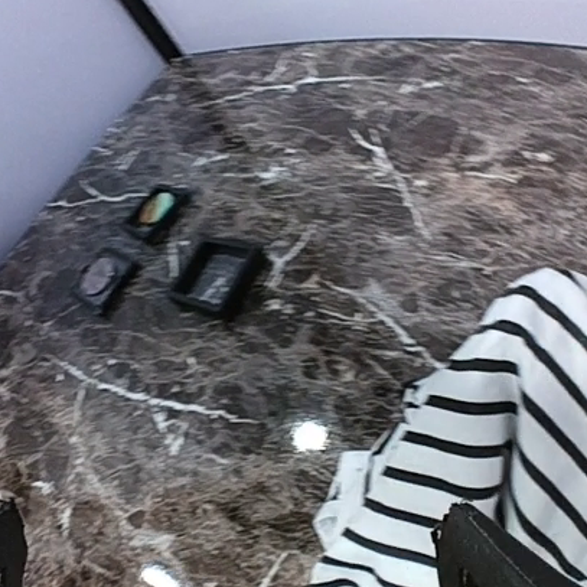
Give the along-axis distance from the fingertip plane to the garment at (544, 429).
Answer:
approximately 6.5cm
Left or right: where is the garment at (544, 429) relative to the jaws?
Answer:
right
